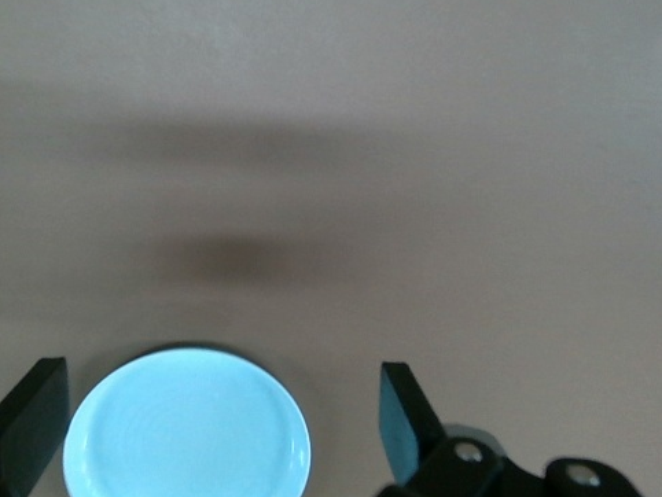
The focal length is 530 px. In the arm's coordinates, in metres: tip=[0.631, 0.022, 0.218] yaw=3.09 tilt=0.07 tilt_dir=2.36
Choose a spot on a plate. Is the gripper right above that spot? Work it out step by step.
Plate: at (188, 427)
Going straight down, the gripper lands at: (229, 214)
Gap right in the image ≈ -0.036 m
Gap up in the image ≈ -0.170 m
Image right, in the arm's axes = (cos(yaw), sin(yaw)) = (cos(3.09), sin(3.09)) = (-0.999, 0.052)
Image up, in the arm's axes = (-sin(yaw), cos(yaw)) = (-0.052, -0.999)
Move = gap right × image right + gap up × image up = -0.036 × (-0.999, 0.052) + (-0.170) × (-0.052, -0.999) = (0.045, 0.168) m
New position = tip + move = (0.631, 0.022) + (0.045, 0.168) = (0.676, 0.190) m
Length of the move = √(0.045² + 0.168²) = 0.174 m
Lined up (within 0.02 m)? 0.174 ≥ 0.02, so no
